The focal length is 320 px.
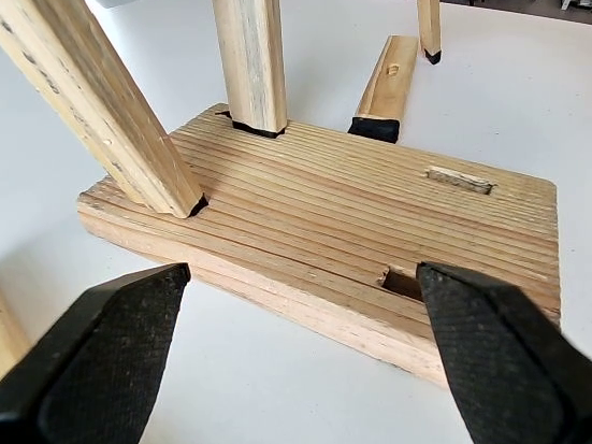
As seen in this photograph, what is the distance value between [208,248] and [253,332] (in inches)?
1.79

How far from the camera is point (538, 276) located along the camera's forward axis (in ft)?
0.481

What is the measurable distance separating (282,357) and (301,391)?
17mm

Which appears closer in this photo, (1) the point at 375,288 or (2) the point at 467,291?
(2) the point at 467,291

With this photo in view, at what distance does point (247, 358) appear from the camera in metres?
0.143

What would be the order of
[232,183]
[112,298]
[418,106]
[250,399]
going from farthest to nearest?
[418,106] > [232,183] > [250,399] > [112,298]

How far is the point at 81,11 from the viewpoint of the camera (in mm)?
110

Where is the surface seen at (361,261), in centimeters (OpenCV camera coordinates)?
(3.1, 1.9, 15.3)

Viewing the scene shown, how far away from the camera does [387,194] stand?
7.43 inches

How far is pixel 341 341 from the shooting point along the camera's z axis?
147 mm

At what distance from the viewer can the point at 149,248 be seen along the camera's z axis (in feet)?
0.565

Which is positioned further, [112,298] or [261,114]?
[261,114]

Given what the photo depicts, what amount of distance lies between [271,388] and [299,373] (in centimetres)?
1.4

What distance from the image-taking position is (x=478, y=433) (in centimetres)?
6.4

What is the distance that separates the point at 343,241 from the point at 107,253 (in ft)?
0.446

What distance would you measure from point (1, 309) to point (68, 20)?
5.10 inches

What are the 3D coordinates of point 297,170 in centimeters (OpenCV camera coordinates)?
(0.1, -3.1, 20.4)

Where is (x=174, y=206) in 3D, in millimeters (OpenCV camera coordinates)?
(-60, -7, 160)

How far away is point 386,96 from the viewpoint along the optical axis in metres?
0.294

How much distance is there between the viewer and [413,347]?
0.128m

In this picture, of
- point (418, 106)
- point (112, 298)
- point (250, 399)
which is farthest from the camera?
point (418, 106)

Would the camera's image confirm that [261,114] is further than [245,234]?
Yes
